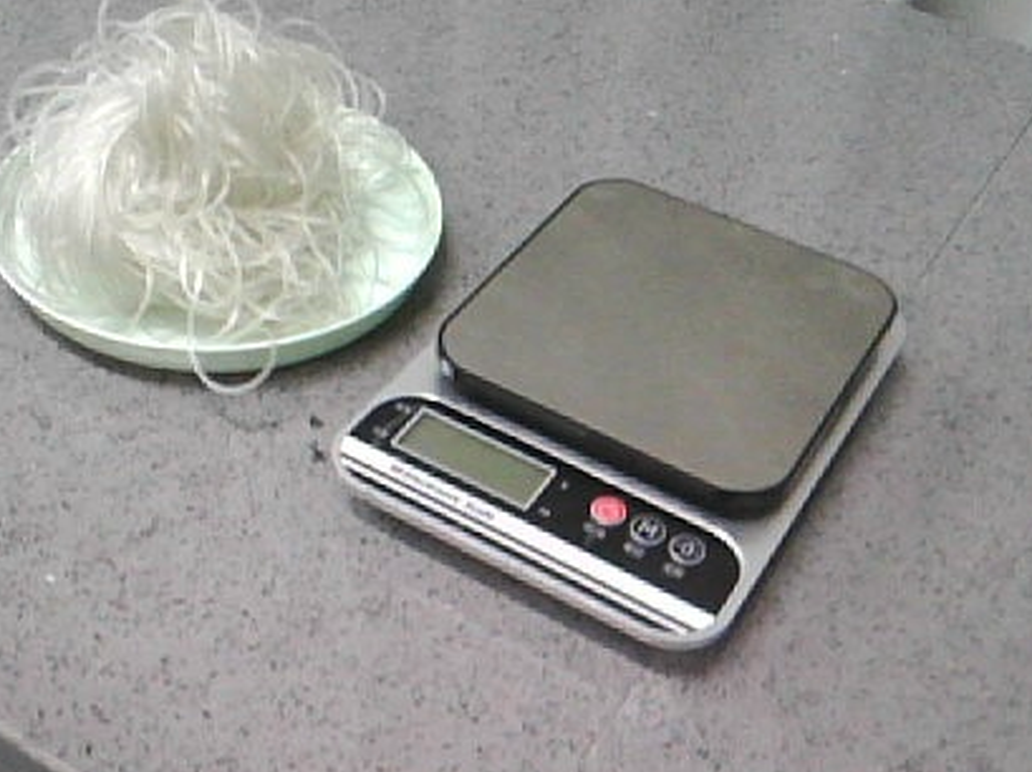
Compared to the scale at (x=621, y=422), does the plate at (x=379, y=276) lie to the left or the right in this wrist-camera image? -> left
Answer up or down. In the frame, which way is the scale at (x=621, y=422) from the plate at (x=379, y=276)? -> down
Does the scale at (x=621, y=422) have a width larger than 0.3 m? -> no
